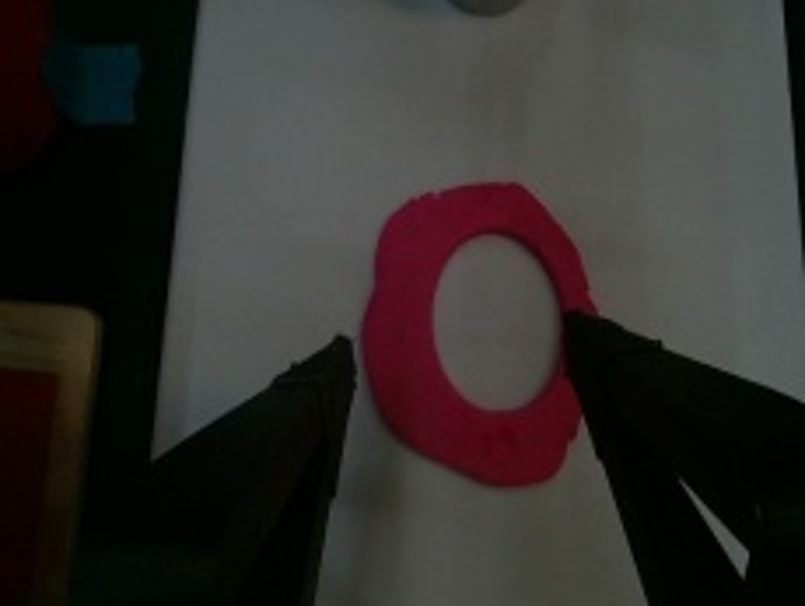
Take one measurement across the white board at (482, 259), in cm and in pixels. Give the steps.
Real span ≈ 30.5 cm
Opposite edges: (173, 259), (803, 259)
Apparent span = 803 - 173 = 630 px
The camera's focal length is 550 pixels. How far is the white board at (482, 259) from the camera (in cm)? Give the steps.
Distance from the camera = focal length * real span / apparent span = 550 * 30.5 / 630 = 26.6 cm
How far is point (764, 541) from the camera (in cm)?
7.2
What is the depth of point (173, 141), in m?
0.227
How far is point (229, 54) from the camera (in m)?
0.238
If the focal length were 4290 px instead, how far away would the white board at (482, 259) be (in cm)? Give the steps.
Distance from the camera = focal length * real span / apparent span = 4290 * 30.5 / 630 = 207.7 cm
